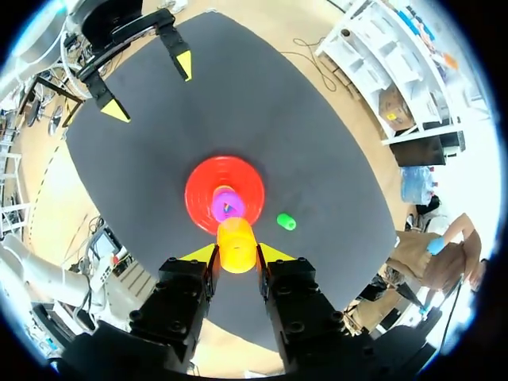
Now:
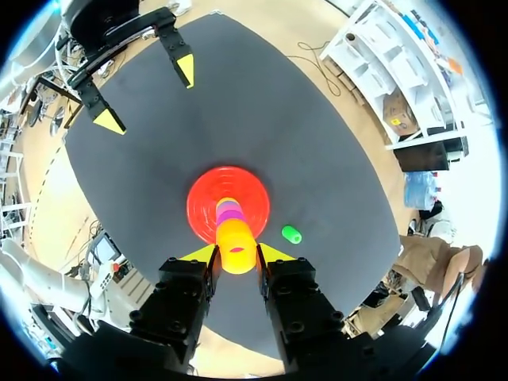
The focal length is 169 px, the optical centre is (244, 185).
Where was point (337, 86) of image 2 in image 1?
[333, 82]
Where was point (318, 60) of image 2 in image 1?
[314, 56]
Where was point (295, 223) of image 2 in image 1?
[290, 211]
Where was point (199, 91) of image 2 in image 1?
[197, 85]
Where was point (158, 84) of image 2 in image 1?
[157, 79]
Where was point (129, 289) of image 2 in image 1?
[129, 282]
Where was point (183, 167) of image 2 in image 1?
[182, 158]
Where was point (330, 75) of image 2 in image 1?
[326, 71]
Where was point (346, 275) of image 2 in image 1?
[342, 265]
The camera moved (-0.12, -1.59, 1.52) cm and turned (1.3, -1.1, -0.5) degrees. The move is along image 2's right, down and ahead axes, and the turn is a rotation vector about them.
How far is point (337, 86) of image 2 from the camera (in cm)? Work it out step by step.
Same point in image 1: (333, 82)
Lens distortion: too large to triangulate
Depth by eye: about 116.1 cm
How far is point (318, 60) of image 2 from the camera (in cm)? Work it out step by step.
Same point in image 1: (314, 56)
Lens distortion: too large to triangulate
Depth by eye: about 114.5 cm
